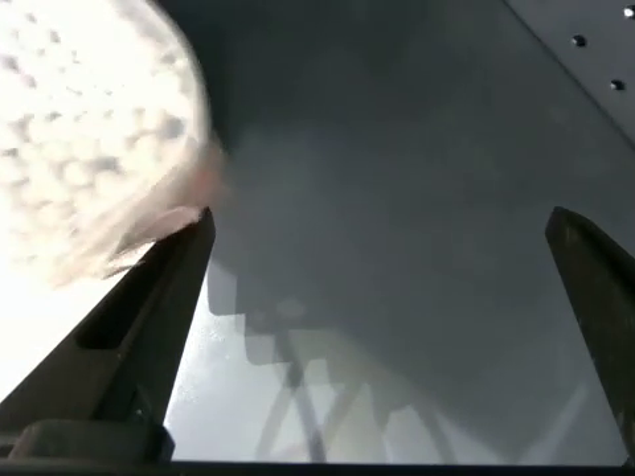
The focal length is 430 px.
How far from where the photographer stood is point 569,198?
0.200 metres

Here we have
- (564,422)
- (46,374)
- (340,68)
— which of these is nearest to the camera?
(46,374)

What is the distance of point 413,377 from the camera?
0.624ft

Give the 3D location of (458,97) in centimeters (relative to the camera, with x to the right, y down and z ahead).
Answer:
(6.1, -6.1, 18.7)

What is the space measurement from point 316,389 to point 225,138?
10.6 cm

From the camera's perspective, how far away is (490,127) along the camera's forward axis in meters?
0.191

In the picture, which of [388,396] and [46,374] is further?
[388,396]

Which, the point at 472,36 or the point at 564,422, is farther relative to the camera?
the point at 564,422

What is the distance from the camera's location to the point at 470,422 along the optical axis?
0.196m

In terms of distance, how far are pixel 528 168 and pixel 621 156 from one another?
0.048m

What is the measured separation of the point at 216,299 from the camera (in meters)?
0.173

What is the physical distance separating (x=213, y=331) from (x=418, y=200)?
9.8cm

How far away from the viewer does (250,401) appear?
0.177 m

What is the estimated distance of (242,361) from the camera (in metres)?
0.176

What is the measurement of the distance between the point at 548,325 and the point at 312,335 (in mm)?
112

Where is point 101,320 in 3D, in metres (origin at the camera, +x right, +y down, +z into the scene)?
(-0.042, 0.016, 0.090)

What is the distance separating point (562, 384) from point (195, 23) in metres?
0.223

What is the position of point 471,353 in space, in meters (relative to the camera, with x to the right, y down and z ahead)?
(0.069, 0.052, 0.195)

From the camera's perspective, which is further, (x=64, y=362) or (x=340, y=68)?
(x=340, y=68)

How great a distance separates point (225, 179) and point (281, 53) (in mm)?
53

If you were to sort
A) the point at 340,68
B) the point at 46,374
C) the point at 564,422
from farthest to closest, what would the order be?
the point at 564,422 → the point at 340,68 → the point at 46,374

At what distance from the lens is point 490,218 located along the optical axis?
19.4cm

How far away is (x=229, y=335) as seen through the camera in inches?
6.87
